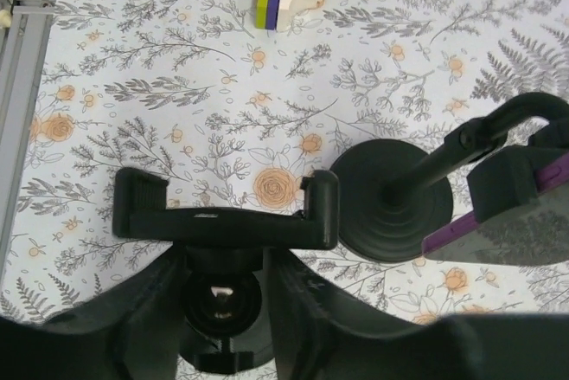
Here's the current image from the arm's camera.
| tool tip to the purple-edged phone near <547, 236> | 13.4 cm |
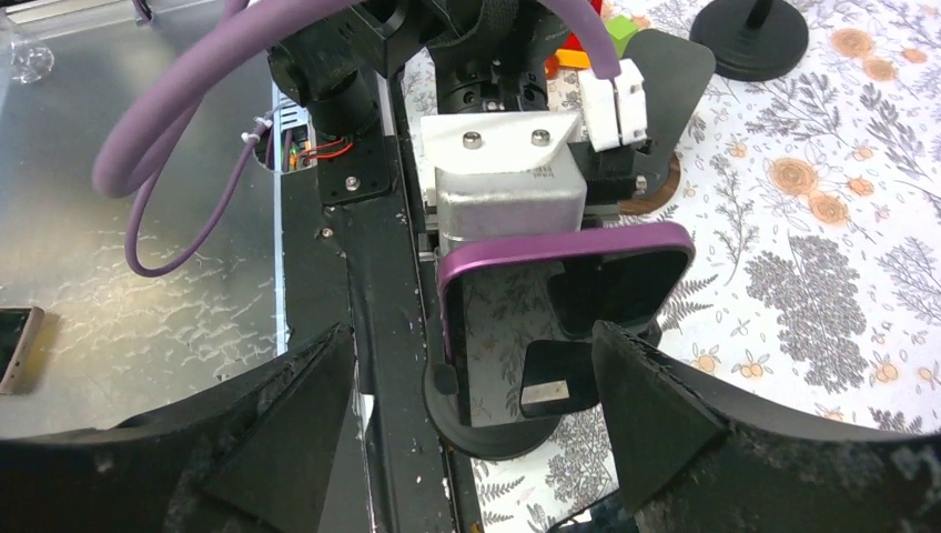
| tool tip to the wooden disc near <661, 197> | 34.0 cm |
